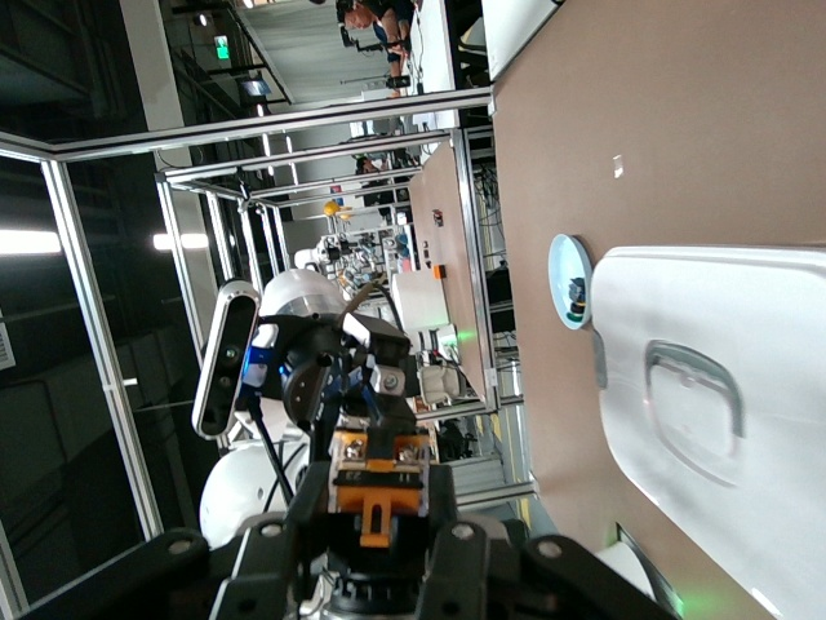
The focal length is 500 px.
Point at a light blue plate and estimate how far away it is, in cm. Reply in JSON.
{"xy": [569, 261], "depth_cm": 92.1}
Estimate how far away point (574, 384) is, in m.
1.064
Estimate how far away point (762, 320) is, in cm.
28.9
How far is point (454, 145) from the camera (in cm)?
200.5
